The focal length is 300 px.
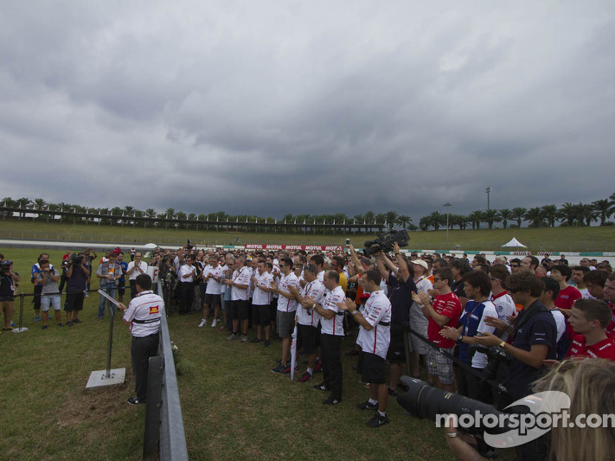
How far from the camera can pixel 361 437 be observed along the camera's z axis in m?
3.94

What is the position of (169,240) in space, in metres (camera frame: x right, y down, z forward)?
(-25.88, 2.01, 54.99)

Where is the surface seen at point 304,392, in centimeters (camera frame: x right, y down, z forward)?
(-6, 272, 507)

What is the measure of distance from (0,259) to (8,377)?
4080mm

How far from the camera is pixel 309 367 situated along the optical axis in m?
5.56

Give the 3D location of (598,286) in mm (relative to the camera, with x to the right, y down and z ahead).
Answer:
(4021, 785, 4404)

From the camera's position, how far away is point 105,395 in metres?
4.69

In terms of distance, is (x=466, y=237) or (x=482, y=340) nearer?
(x=482, y=340)

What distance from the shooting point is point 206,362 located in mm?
6036

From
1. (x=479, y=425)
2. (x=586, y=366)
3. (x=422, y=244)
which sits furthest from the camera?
(x=422, y=244)

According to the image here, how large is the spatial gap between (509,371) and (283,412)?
2981 millimetres

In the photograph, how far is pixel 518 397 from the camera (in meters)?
3.04

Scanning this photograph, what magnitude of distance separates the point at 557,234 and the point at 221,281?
69.2m

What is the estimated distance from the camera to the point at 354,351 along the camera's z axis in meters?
7.05

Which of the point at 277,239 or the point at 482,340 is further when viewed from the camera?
the point at 277,239

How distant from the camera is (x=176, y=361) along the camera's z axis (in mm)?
5424

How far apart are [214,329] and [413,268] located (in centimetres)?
569

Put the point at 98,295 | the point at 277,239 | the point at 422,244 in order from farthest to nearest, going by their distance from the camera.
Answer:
the point at 277,239 → the point at 422,244 → the point at 98,295

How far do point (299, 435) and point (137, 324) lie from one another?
2.71 m

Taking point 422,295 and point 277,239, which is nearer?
point 422,295

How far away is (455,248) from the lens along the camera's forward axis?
149 ft

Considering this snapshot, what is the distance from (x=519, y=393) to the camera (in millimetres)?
3052

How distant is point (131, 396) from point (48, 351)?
319cm
